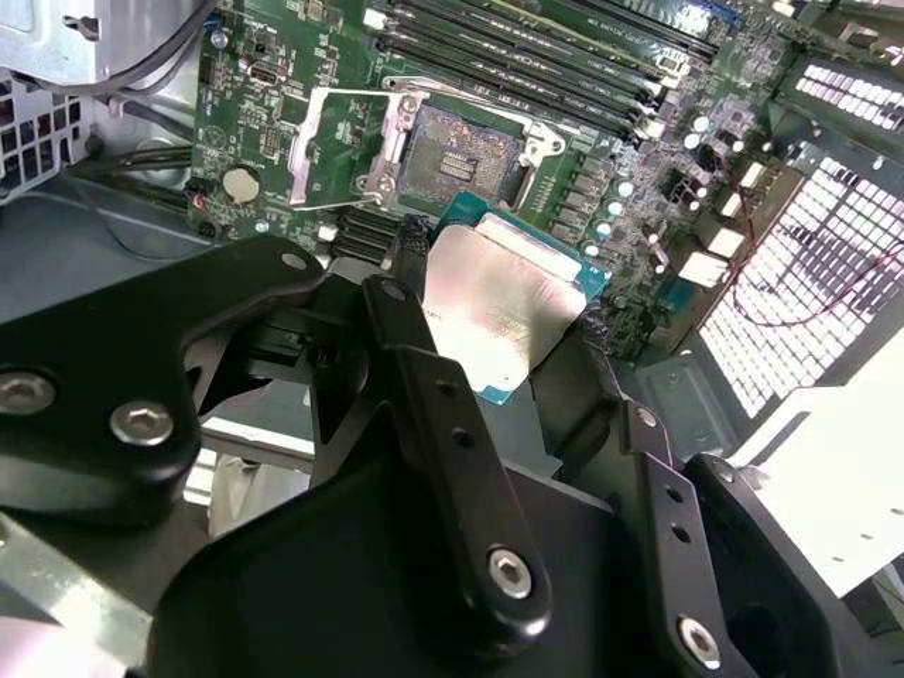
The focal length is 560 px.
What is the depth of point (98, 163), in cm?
32.0
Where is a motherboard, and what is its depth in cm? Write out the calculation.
Location: (601, 119)
Opposite edges: (208, 40), (730, 193)
Span in the image = √((730 − 208)² + (193 − 40)²) = 544 px
Actual span ≈ 28.7 cm
Depth = focal length × actual span ÷ span in the image = 560 × 28.7 ÷ 544 = 29.5 cm
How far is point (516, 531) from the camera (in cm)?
6.8
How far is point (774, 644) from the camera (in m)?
0.085
